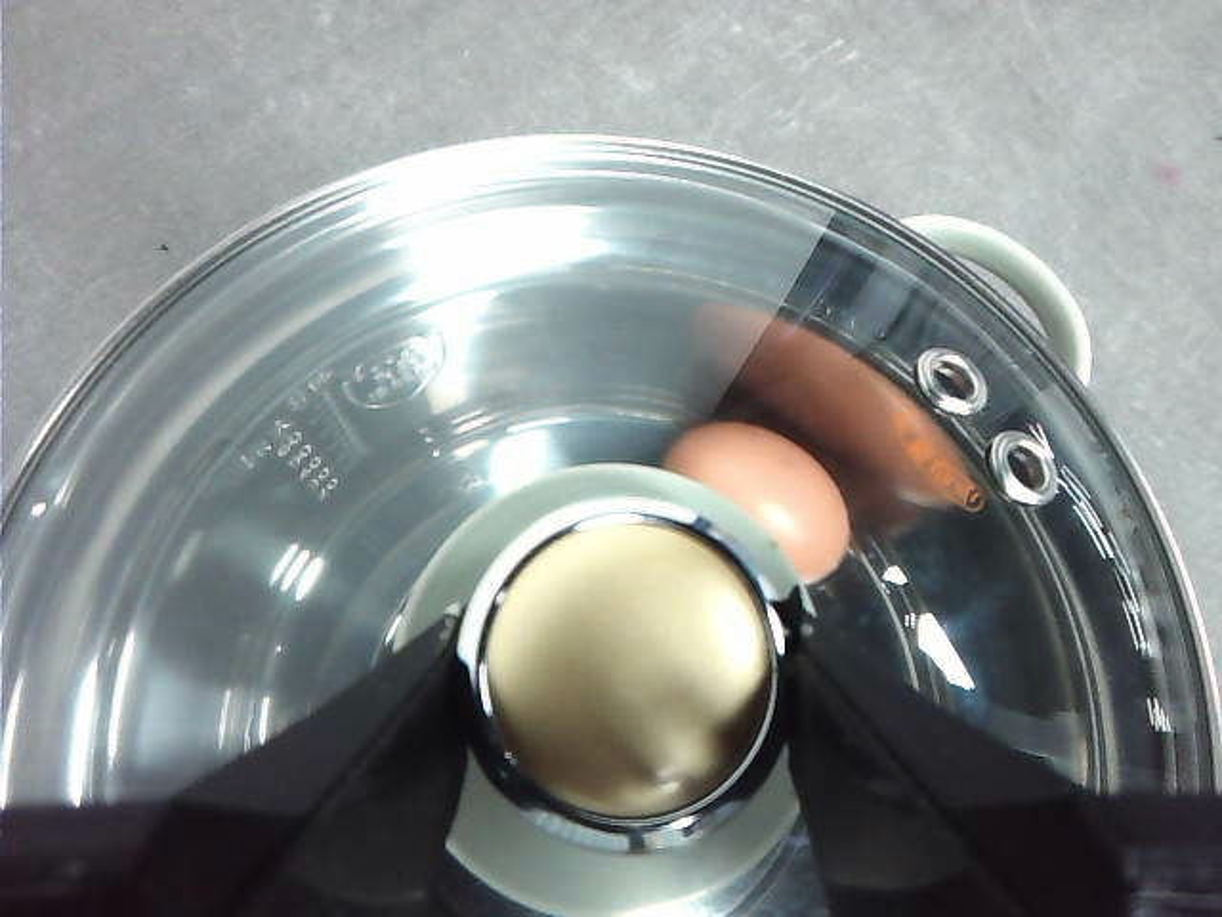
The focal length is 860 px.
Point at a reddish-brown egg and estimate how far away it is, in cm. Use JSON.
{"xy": [764, 493], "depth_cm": 22.6}
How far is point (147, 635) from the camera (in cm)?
18.1
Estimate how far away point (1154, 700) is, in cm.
17.8
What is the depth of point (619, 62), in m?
0.397
